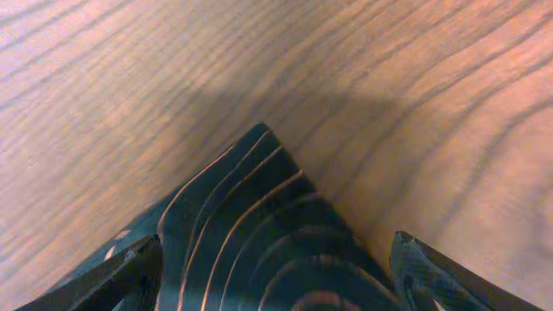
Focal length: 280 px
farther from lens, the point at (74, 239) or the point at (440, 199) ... point at (74, 239)
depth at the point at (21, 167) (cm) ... 14.0
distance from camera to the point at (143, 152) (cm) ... 12.8
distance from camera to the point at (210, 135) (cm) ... 12.3
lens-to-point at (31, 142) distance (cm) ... 14.1
